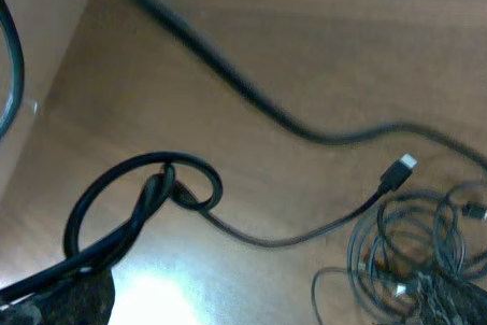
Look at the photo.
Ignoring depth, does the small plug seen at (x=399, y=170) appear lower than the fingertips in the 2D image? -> no
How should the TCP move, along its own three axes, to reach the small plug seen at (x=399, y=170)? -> right: 13.6 centimeters, down: 10.1 centimeters, forward: 26.3 centimeters
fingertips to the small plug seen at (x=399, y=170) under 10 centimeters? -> no
